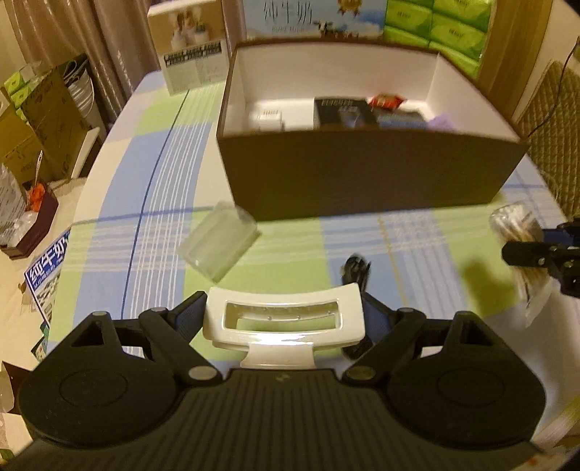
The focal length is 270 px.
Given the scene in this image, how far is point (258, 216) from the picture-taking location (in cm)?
28.6

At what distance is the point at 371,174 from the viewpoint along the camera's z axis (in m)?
0.242

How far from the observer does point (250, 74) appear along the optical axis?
0.372 meters

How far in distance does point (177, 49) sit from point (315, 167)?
1.259 ft

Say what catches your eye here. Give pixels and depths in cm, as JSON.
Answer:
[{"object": "brown box", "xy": [366, 178], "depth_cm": 24.6}, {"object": "tabletop", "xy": [109, 254], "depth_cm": 28.1}, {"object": "white plastic holder", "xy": [284, 319], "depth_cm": 14.0}]

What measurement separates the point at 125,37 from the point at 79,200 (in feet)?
4.095

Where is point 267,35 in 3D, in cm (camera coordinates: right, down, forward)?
(-3.0, -38.6, 43.3)

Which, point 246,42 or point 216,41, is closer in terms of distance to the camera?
point 246,42

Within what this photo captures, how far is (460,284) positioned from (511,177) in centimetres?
25.0

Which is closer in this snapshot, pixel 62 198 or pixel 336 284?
pixel 336 284

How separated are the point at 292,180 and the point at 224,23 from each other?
0.367m

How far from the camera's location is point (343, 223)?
293mm

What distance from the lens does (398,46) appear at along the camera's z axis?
0.328m

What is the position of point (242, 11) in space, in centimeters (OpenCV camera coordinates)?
(-7.7, -42.3, 39.1)

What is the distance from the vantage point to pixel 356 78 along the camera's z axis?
0.383m

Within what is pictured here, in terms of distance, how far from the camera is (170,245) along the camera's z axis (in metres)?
0.286

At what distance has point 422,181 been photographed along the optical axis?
253 mm

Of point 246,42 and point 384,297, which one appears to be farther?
point 246,42
